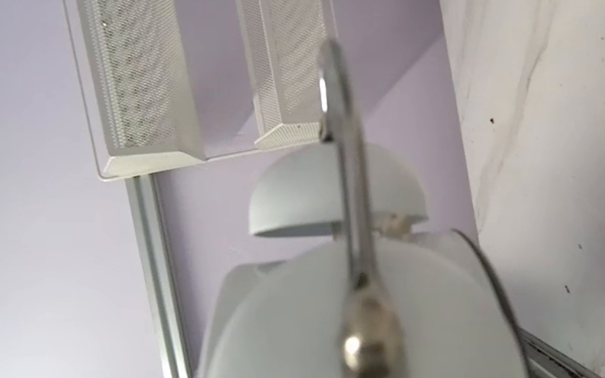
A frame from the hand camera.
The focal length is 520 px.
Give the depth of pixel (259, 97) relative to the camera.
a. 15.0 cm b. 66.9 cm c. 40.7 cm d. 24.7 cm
b
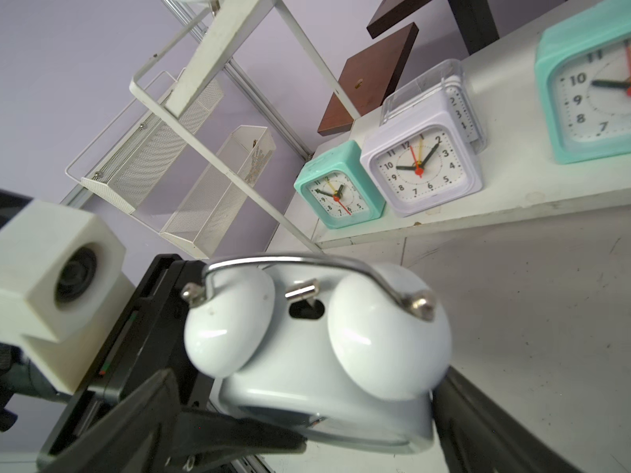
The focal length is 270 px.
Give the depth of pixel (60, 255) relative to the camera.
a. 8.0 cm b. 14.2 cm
a
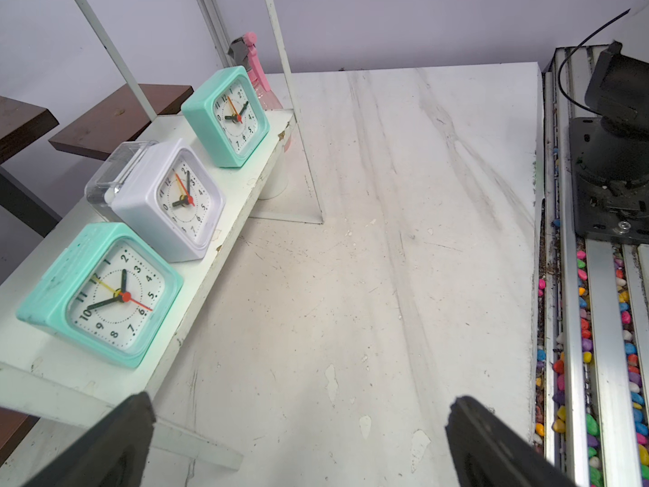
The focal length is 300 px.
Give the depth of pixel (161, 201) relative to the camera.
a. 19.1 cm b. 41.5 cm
a
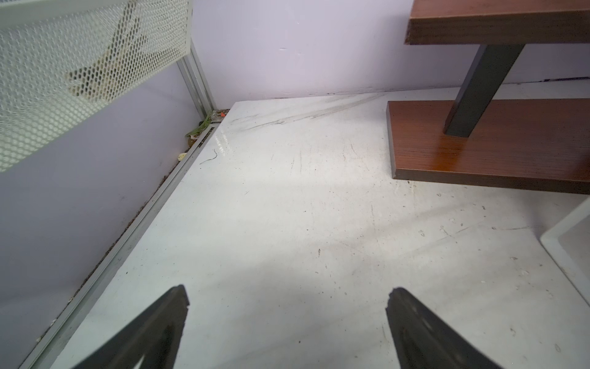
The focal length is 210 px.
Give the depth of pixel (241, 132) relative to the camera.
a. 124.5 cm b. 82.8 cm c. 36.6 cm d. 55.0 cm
c
